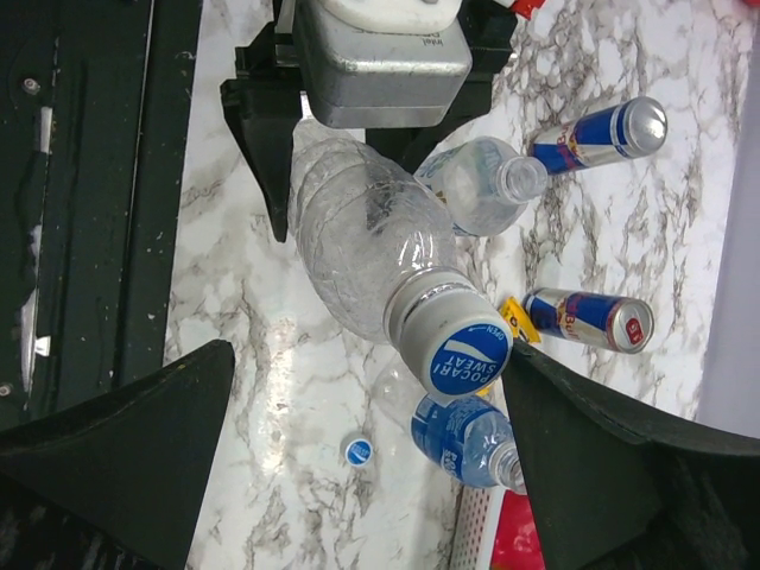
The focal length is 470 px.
What's the left-right separation from the fingertips to the loose blue cap @ (x=358, y=449)? -> It's 0.7 in to the left.
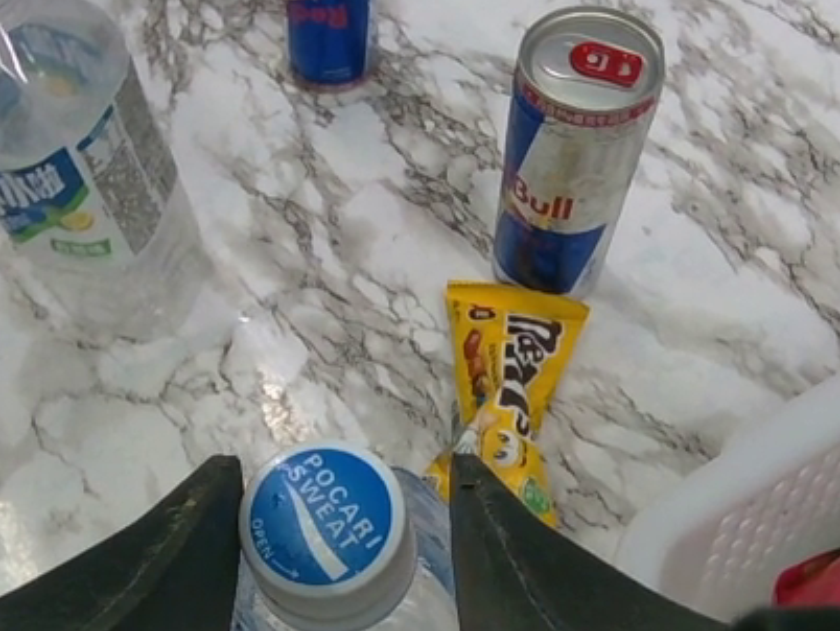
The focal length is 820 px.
What's the left-right separation from the fingertips to the blue cap @ (x=324, y=527)? -> It's 0.1 in to the left.
